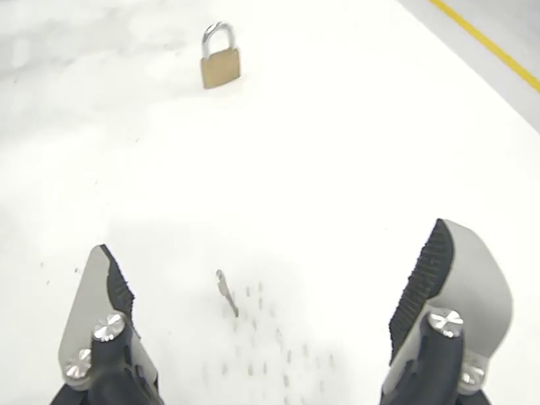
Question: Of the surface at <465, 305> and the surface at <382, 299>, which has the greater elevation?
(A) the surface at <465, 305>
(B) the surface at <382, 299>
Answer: A

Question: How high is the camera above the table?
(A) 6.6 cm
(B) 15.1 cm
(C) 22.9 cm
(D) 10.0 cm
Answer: C

